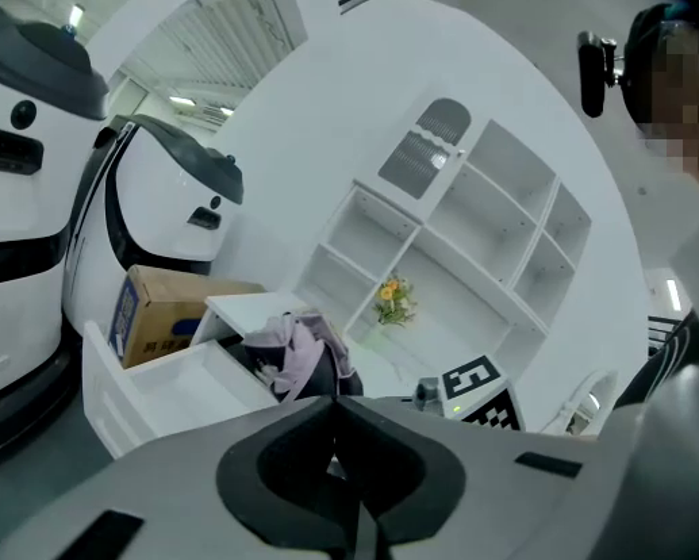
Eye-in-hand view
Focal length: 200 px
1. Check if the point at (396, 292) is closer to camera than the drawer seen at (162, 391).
No
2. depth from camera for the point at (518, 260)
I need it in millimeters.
I'd say 711 mm.
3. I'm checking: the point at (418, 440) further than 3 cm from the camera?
Yes
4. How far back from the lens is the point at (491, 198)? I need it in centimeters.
Roughly 78.6 cm.
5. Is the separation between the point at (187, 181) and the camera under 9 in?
No
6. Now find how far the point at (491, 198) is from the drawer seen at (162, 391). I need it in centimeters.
Estimated: 127.6 cm.
